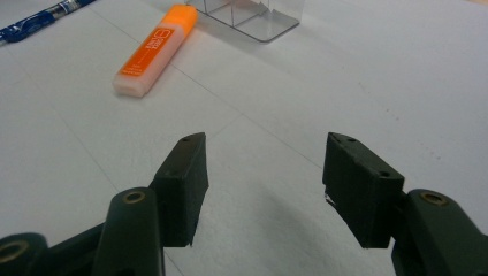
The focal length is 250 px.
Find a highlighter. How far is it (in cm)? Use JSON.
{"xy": [136, 77], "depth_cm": 18.3}
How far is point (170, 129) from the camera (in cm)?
17.2
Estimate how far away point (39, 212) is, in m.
0.137
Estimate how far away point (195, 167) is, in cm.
8.0
